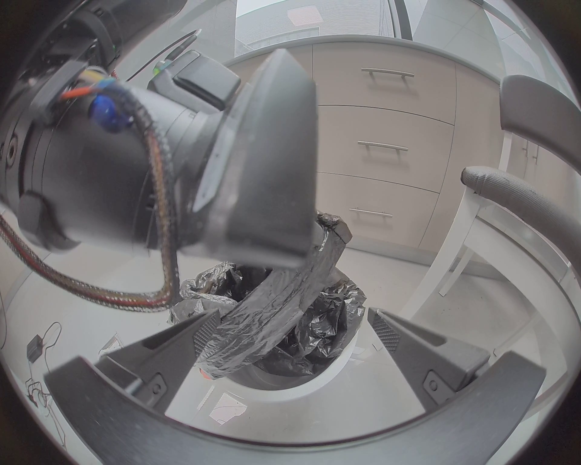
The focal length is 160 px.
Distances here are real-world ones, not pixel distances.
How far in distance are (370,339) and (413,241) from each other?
1.288ft

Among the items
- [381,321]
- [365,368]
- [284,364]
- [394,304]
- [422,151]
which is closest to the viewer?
[381,321]

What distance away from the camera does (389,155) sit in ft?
1.333

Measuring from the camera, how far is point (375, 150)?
1.366 ft

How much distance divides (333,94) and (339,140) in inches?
5.83

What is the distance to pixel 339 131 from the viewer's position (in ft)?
1.409

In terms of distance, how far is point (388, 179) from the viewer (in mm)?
445

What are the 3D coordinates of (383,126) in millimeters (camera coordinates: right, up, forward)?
(277, 320, 368)

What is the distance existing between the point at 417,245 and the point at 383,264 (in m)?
0.163

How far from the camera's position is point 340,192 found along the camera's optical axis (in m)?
0.535

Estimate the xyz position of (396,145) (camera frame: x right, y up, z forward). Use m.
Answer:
(0.322, 0.268, 0.381)

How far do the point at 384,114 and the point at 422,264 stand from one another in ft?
2.083

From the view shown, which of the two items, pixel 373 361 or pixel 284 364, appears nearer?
pixel 284 364

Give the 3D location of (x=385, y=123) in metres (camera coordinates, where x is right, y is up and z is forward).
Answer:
(0.282, 0.325, 0.362)

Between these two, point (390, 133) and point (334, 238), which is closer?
point (334, 238)

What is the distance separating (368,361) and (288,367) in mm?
303

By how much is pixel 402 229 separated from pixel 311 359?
0.544m

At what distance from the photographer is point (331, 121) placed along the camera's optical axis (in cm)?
42.2

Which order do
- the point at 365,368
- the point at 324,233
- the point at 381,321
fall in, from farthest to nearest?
1. the point at 365,368
2. the point at 324,233
3. the point at 381,321

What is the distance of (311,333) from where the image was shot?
17.4 centimetres

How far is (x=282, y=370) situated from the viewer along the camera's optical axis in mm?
148

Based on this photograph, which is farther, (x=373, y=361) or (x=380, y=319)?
(x=373, y=361)

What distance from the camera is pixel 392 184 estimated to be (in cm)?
44.7
